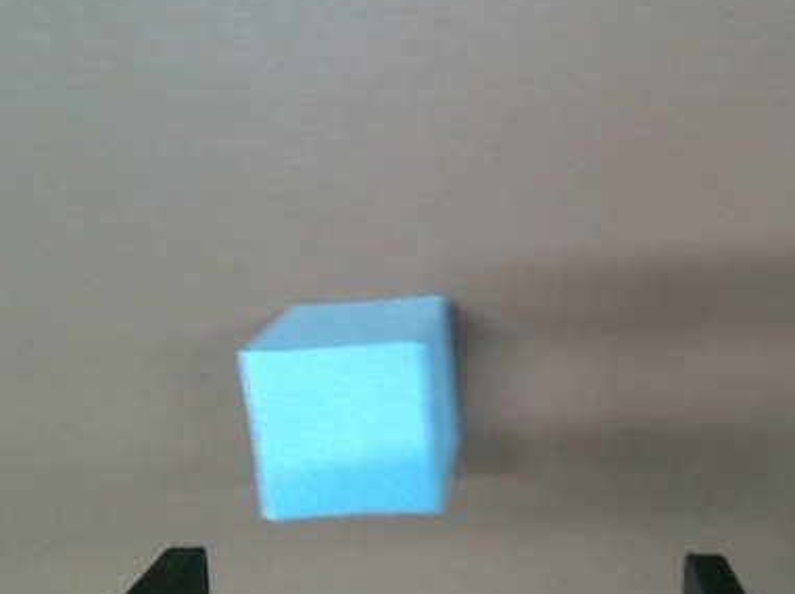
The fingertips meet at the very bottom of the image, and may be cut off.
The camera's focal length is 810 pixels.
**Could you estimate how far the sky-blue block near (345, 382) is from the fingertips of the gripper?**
I'd put it at 105 millimetres.

